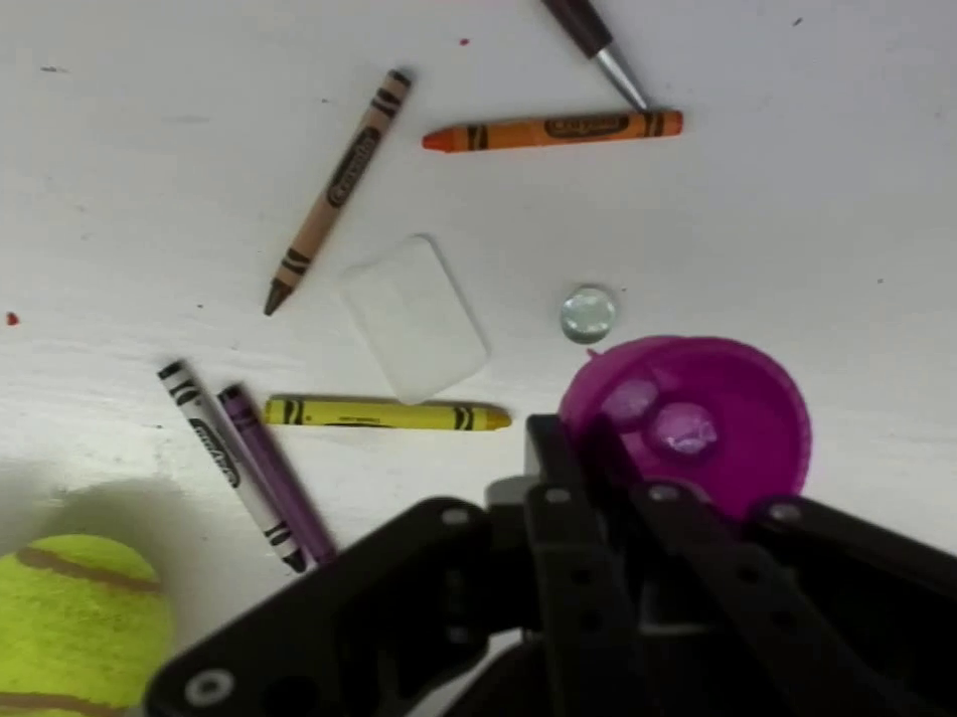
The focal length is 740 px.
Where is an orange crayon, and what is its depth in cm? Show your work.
Location: (620, 127)
Endpoints: (422, 141), (682, 122)
Size in pixels = √((682 − 422)² + (141 − 122)²) = 261 px
Real size ≈ 9.0 cm
Depth = focal length × real size ÷ size in pixels = 740 × 9.0 ÷ 261 = 25.5 cm
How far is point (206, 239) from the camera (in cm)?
25.4
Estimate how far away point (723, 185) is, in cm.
26.7
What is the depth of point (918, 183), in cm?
27.4
